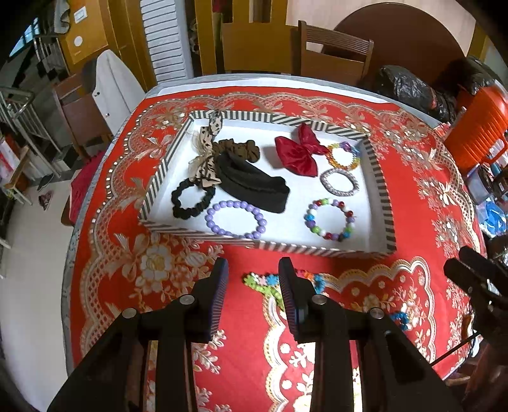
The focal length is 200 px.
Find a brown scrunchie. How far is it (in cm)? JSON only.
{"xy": [247, 151], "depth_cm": 29.0}
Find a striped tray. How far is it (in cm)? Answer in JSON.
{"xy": [373, 239], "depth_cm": 24.1}
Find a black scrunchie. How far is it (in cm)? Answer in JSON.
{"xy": [182, 213], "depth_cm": 24.3}
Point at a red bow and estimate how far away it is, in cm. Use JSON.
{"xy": [295, 156], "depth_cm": 27.7}
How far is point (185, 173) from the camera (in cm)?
28.8
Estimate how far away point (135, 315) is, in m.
0.064
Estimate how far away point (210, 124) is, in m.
0.275
